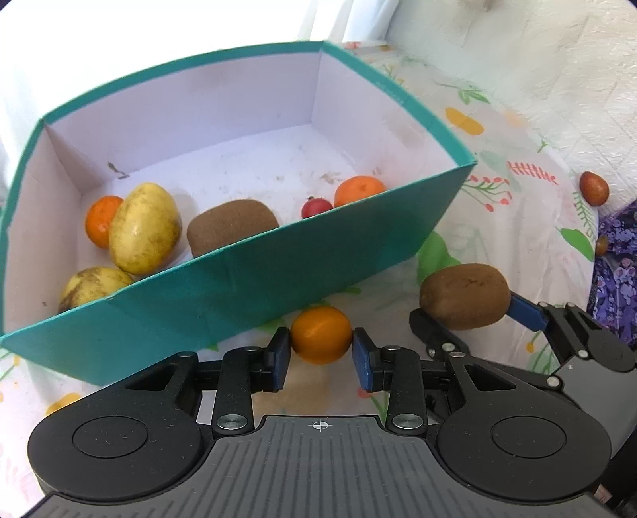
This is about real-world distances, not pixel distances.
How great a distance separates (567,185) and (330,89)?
1.493 ft

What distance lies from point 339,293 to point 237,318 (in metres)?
0.09

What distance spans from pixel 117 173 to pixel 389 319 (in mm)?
299

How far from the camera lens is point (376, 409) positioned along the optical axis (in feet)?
0.60

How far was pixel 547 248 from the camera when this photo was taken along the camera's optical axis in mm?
290

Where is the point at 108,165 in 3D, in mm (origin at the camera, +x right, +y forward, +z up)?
(-212, 235, 99)

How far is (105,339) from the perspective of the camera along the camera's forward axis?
0.365 ft

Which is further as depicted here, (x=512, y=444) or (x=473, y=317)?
(x=473, y=317)

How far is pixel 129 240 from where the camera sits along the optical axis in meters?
0.17

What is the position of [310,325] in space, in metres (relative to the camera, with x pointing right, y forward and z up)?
(-0.004, 0.138, -0.029)

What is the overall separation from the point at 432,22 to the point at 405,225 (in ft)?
1.91

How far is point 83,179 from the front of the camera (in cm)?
22.5

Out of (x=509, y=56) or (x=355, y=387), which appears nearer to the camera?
(x=355, y=387)

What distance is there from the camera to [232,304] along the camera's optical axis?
0.15 metres

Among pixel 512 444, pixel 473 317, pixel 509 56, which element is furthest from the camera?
pixel 509 56

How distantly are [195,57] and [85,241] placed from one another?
19.3cm

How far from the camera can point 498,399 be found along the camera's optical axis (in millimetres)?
62

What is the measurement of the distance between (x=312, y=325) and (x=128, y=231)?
0.14 meters

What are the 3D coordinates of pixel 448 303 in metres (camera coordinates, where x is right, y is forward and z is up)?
(0.081, 0.173, -0.025)

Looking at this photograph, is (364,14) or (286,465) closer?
(286,465)

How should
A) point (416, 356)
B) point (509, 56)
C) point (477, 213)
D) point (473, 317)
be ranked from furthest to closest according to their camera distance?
point (509, 56)
point (477, 213)
point (473, 317)
point (416, 356)

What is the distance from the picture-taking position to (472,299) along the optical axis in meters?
0.17

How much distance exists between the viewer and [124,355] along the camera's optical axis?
134mm
